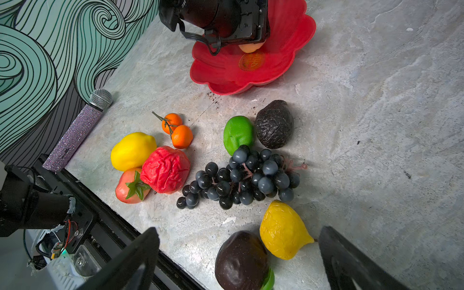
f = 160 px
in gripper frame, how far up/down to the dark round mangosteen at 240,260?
The gripper should go 0.086 meters down.
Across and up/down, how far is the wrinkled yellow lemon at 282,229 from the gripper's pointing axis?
Go 0.047 meters right and 0.063 meters down.
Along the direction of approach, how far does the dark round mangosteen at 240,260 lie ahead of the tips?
0.036 meters ahead.
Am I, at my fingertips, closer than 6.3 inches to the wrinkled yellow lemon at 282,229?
Yes.
